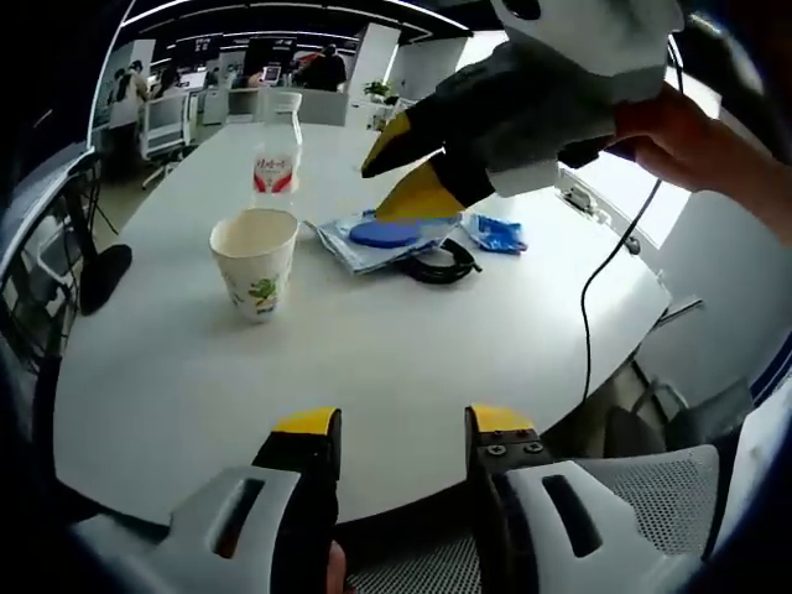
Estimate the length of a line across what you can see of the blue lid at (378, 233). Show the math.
Physical size ≈ 8.9 cm
Endpoints: (350, 231), (419, 238)
Size in the image = √((419 − 350)² + (238 − 231)²) = 69 px
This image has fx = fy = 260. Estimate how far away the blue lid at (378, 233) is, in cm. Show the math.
Depth = focal length × physical size / size in the image = 260 × 8.9 / 69 = 33.5 cm
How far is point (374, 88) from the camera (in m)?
2.82
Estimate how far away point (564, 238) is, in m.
0.66
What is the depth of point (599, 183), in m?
1.85
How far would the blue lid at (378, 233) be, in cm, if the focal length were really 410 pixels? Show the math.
Depth = focal length × physical size / size in the image = 410 × 8.9 / 69 = 52.9 cm
